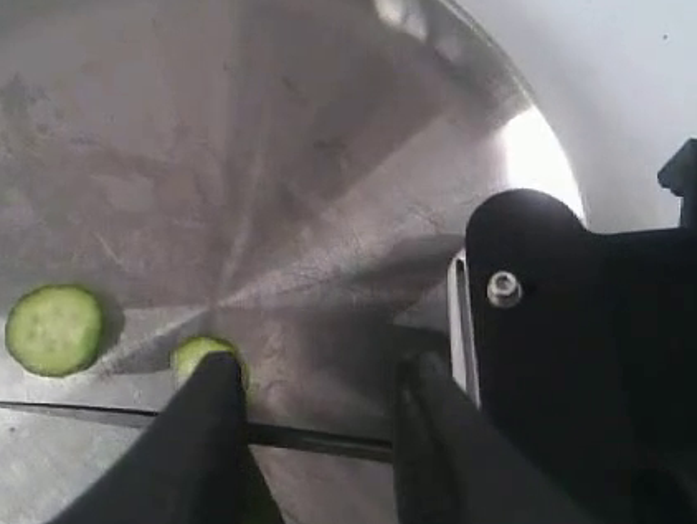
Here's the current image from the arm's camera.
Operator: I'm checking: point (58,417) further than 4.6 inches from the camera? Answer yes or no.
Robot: Yes
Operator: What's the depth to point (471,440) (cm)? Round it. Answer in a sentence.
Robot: Measured from the camera, point (471,440) is 9 centimetres away.
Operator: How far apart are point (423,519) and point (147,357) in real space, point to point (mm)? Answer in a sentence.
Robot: A straight line from point (423,519) to point (147,357) would be 160 millimetres long.
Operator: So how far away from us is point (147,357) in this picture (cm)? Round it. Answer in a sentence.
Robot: The depth of point (147,357) is 24 centimetres.
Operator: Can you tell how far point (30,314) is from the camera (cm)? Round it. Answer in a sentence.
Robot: The distance between the lens and point (30,314) is 23 centimetres.
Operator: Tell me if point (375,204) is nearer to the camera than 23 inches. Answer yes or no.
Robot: Yes
